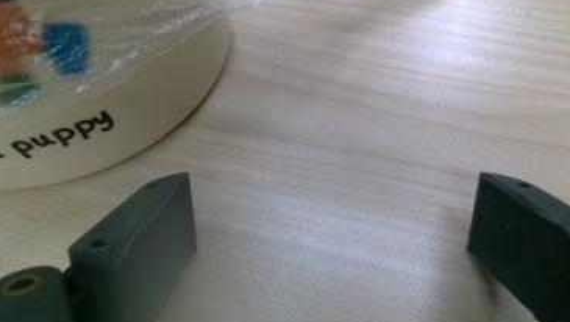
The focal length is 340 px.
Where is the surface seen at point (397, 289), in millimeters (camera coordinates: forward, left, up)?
(104, -36, -41)

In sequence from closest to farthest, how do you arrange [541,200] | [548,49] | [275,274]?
[541,200] < [275,274] < [548,49]

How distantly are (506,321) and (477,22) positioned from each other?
0.14 metres

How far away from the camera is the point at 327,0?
17.4 cm

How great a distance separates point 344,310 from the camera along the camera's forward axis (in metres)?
0.10

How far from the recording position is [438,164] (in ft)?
0.41

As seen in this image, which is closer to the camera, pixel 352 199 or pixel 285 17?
pixel 352 199

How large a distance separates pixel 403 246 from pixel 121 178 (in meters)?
0.11

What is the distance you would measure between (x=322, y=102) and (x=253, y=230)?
6.1 cm

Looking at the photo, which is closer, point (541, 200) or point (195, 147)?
point (541, 200)

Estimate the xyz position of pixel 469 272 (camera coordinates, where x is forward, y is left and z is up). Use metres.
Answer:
(0.106, -0.060, -0.036)

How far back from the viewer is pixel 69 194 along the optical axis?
13.0 centimetres

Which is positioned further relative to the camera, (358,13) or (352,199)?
(358,13)

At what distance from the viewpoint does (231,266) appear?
0.365 feet

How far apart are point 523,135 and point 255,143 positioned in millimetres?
106

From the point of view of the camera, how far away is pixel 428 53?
0.15m

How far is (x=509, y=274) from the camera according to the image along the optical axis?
7.6cm

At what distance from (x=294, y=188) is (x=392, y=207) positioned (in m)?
0.04

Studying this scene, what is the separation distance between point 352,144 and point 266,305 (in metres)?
0.07

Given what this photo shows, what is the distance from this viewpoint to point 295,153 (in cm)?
13.1

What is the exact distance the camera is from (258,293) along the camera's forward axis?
4.20 inches

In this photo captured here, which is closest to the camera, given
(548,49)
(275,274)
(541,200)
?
(541,200)

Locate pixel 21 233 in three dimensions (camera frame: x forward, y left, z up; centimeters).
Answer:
(12.4, 9.3, -2.6)
